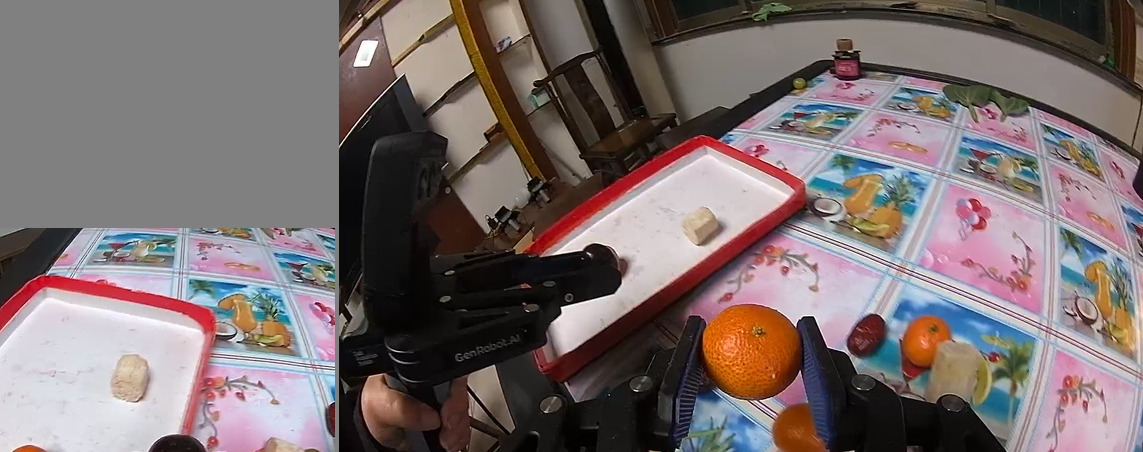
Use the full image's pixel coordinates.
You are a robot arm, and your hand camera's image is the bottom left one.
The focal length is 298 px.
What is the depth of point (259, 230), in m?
0.536
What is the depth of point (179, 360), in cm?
27.3
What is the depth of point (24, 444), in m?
0.199
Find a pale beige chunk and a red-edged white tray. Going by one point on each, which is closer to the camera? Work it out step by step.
Pale beige chunk: at (130, 378), depth ≈ 22.2 cm
Red-edged white tray: at (38, 290), depth ≈ 30.2 cm
Depths: 22.2 < 30.2
Closer to the camera: pale beige chunk
